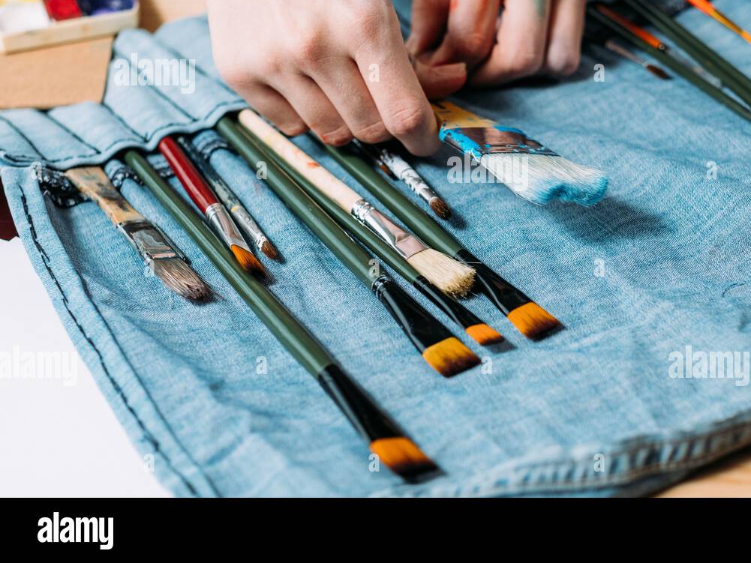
1. Estimate the distance from the camera to the paintbrush near 293,336. Give it in centimeters. Format: JSON
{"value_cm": 53.3}
2. What is the true 3D distance from the paintbrush near 293,336 to the flat paintbrush with blue paint near 519,158 (centimeters)? Format: JSON
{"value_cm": 12.2}
3. What is the depth value of the flat paintbrush with blue paint near 519,158 (centimeters)? Format: JSON
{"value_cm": 58.6}
4. What depth does the camera see the green brush handle near 236,273 at (centimeters)? Format: JSON
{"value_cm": 56.4}
5. Range to pixel 205,377 (centimeters)? Format: JSON
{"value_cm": 52.6}
6. Let me know the depth of pixel 598,288. Give it in centimeters. Format: JSON
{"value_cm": 56.1}
